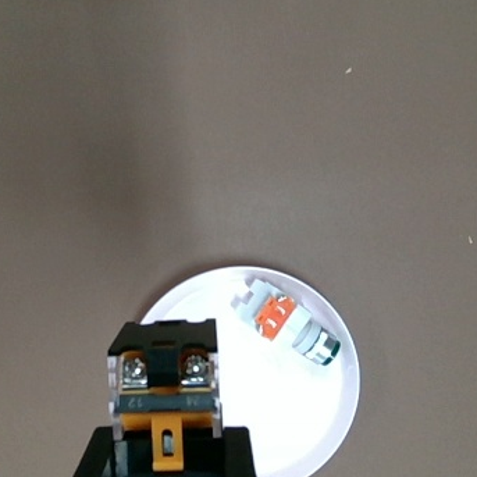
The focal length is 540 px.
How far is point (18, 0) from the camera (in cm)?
40.8
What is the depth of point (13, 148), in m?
0.42
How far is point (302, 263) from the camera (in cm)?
42.8
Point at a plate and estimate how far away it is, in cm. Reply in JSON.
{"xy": [296, 403], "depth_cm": 43.0}
